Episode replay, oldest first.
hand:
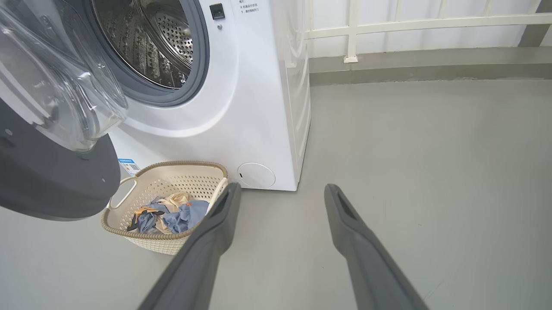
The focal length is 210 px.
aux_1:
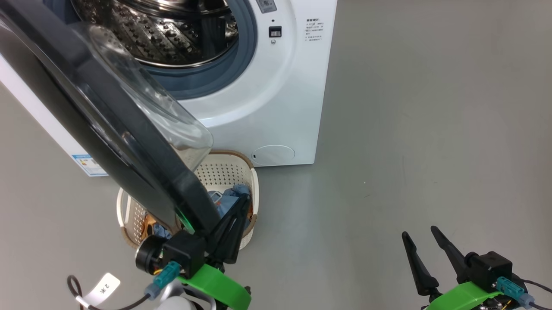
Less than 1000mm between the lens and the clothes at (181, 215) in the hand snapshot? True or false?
True
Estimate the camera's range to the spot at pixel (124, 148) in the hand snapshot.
632mm
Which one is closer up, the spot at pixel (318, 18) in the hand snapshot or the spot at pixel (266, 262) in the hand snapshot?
The spot at pixel (266, 262) in the hand snapshot
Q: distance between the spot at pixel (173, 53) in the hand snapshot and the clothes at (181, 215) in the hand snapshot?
496mm
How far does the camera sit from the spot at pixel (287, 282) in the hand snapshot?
439mm
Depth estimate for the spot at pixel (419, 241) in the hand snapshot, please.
456mm
